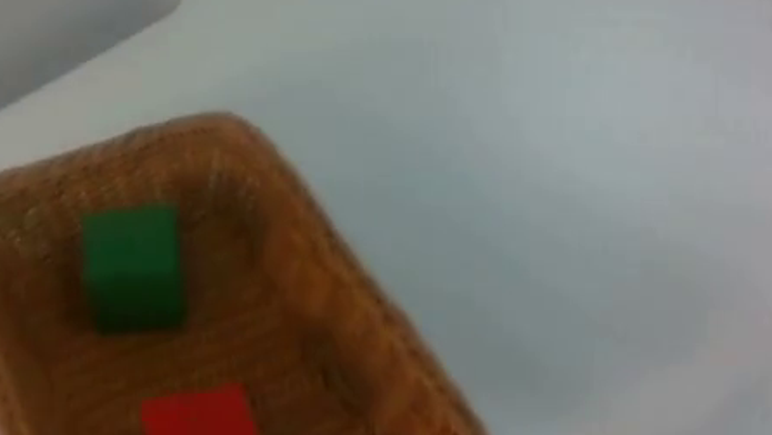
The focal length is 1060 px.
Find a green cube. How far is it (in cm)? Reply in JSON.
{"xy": [132, 245], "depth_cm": 55.4}
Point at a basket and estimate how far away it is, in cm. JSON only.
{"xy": [350, 399], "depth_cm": 54.1}
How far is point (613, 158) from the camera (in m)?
0.680
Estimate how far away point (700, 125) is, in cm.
69.9
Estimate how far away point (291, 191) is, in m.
0.576
